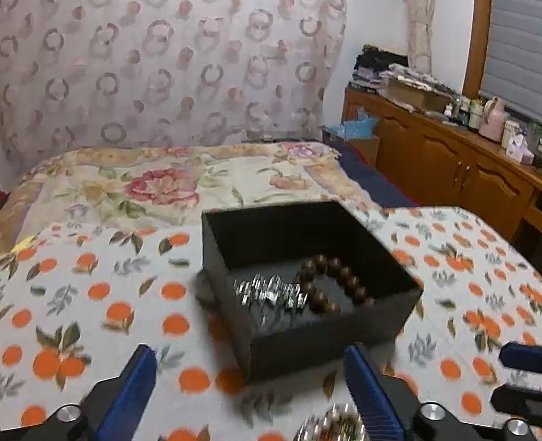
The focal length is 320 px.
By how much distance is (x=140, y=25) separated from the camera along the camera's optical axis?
1537mm

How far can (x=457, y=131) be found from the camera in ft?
4.646

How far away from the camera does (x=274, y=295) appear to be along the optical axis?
0.823ft

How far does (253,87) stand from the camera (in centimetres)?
197.9

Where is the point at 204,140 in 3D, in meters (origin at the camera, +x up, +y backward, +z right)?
(0.541, -2.058, -0.435)

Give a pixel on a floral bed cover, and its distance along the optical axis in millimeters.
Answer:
[174,182], 1070 millimeters

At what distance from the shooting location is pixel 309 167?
4.211 feet

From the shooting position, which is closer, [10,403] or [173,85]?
[10,403]

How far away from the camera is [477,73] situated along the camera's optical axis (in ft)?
5.145

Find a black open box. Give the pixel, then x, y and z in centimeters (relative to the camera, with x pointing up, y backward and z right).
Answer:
(356, 329), at (-6.8, -19.2, 5.6)

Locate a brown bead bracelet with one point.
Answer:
(330, 279)

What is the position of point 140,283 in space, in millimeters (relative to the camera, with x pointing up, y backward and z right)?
(-52, -255, -112)

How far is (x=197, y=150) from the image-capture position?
4.345ft

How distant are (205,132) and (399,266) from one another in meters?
1.981

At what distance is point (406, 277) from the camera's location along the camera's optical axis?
0.216 metres

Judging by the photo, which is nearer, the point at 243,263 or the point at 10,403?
the point at 10,403

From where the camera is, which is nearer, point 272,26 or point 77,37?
point 77,37

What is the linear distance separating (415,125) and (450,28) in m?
0.861

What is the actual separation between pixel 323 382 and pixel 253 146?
1.311m

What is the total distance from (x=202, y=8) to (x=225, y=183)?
130.7cm
